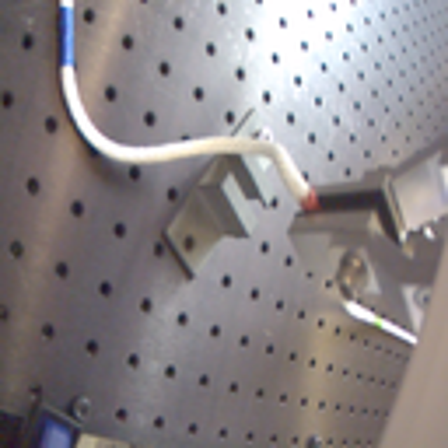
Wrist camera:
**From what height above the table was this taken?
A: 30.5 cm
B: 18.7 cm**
B

